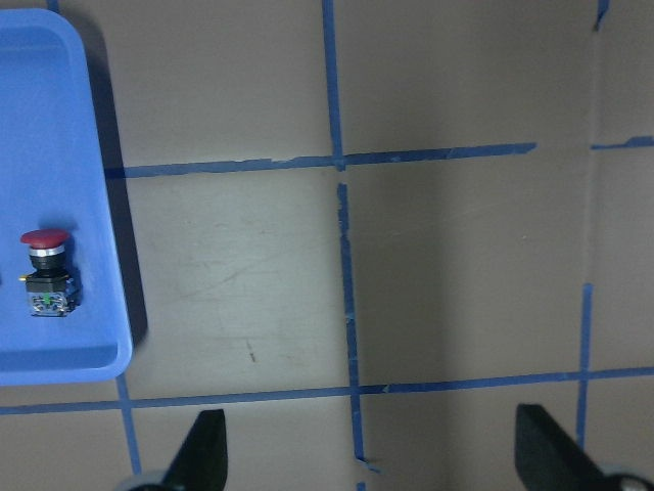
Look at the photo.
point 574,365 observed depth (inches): 19.4
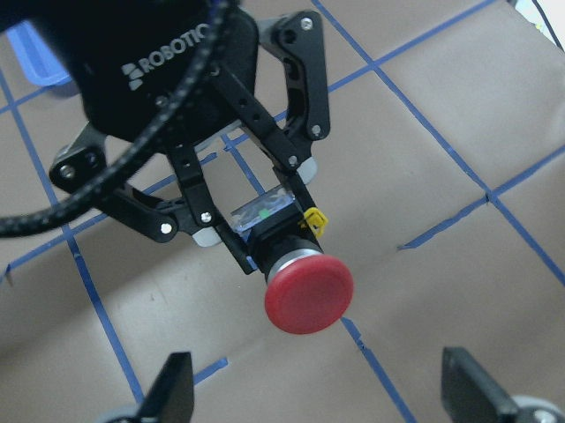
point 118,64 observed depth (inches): 6.2
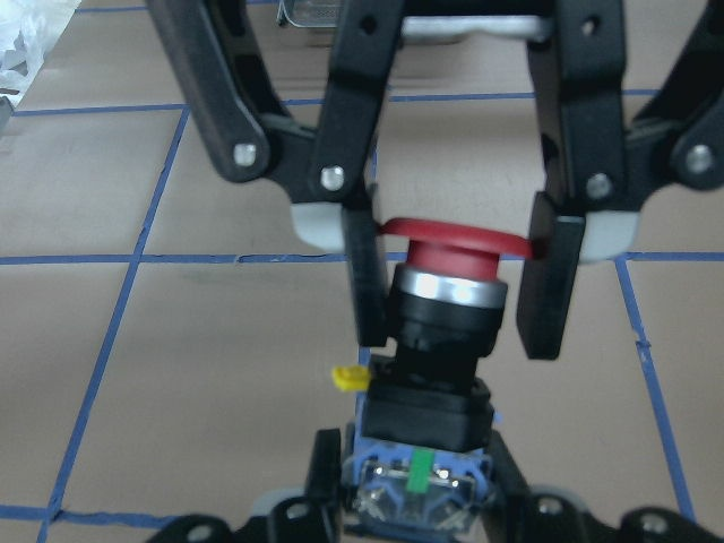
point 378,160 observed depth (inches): 23.2
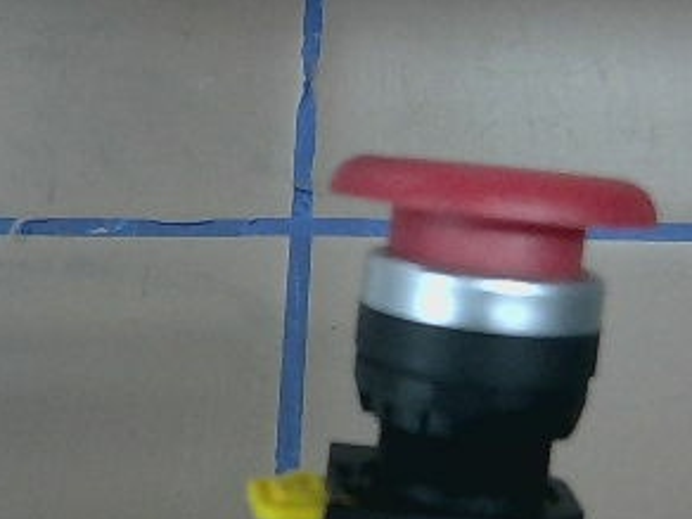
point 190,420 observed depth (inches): 17.9
